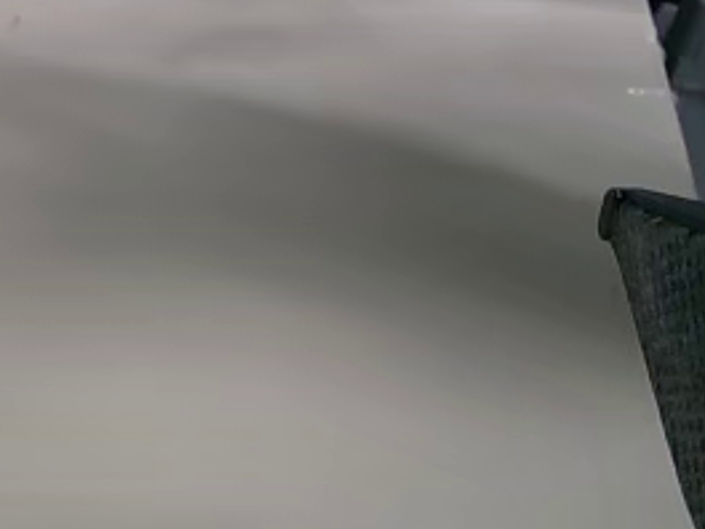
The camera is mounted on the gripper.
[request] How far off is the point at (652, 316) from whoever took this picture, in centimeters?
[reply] 10.2 cm
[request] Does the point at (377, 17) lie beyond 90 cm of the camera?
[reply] nope
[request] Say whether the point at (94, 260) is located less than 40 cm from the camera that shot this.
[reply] yep
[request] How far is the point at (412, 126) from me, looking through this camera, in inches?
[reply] 13.4 in
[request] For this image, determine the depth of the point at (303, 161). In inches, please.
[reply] 12.5 in
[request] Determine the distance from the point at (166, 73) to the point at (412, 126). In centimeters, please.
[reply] 8.2 cm
